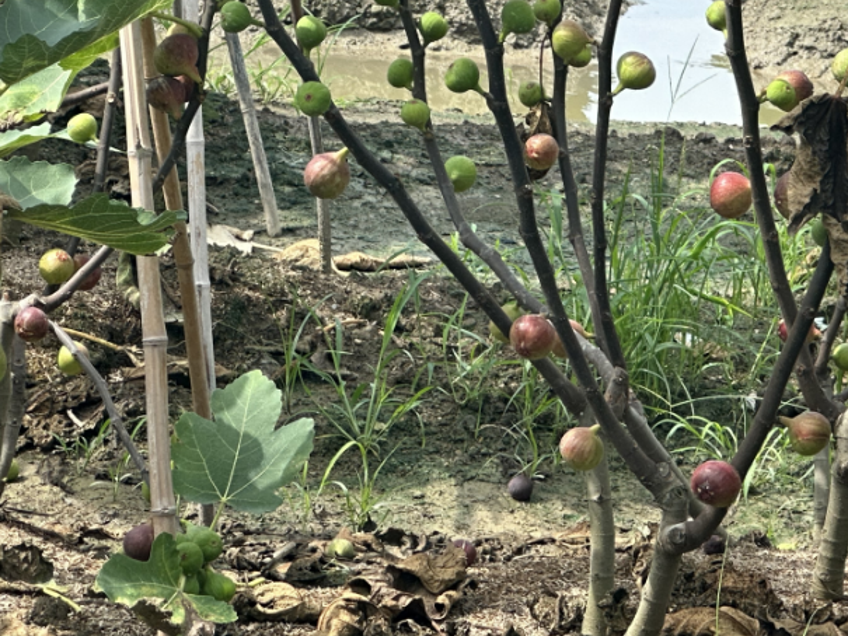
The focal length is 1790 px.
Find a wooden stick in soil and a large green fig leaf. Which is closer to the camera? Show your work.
Wooden stick in soil: pixel (146, 264), depth ~ 216.6 cm
Large green fig leaf: pixel (105, 223), depth ~ 184.9 cm
Depths: 184.9 < 216.6
Answer: large green fig leaf
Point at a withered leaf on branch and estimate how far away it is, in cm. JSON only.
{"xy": [837, 189], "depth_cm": 195.4}
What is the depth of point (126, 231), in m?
1.869
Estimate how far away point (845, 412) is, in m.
2.495
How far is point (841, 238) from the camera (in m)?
1.967
